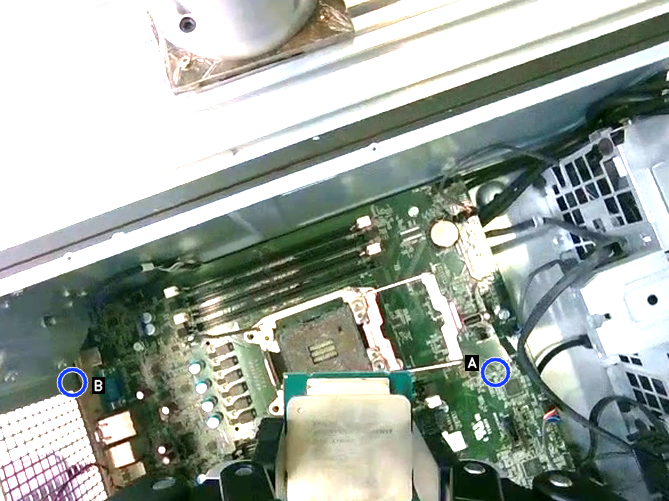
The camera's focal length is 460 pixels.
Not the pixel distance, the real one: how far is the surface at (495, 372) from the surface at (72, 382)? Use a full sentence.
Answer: Going straight from the surface at (495, 372) to the surface at (72, 382) covers 29.5 centimeters.
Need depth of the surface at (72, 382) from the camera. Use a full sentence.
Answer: The surface at (72, 382) appears at a camera distance of 29.2 centimeters.
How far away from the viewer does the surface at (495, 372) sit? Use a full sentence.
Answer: From the viewpoint of this photo, the surface at (495, 372) is 33.1 centimeters away.
